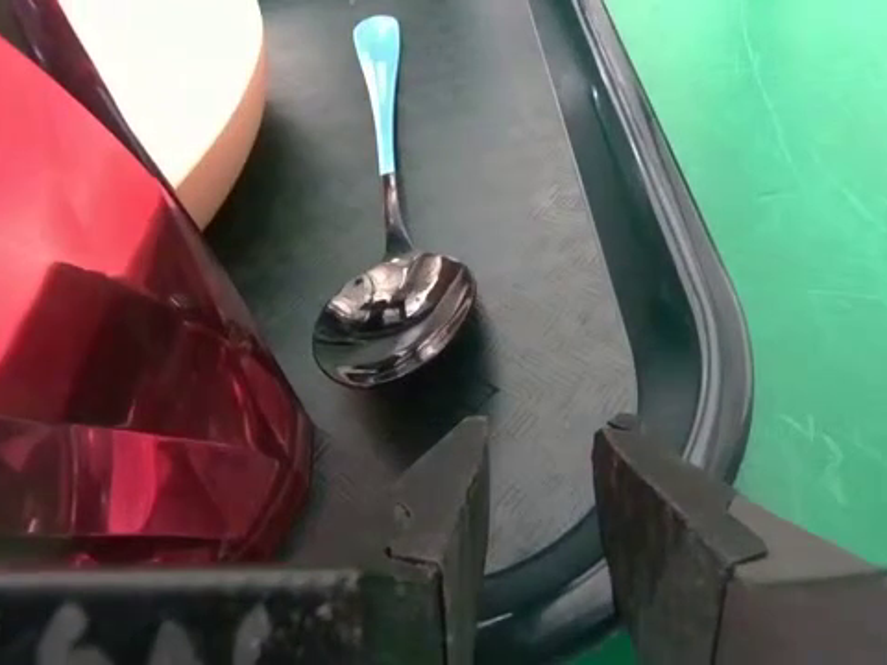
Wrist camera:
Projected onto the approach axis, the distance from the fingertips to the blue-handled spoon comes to 6.0cm.
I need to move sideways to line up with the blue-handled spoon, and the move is 3.7cm left.
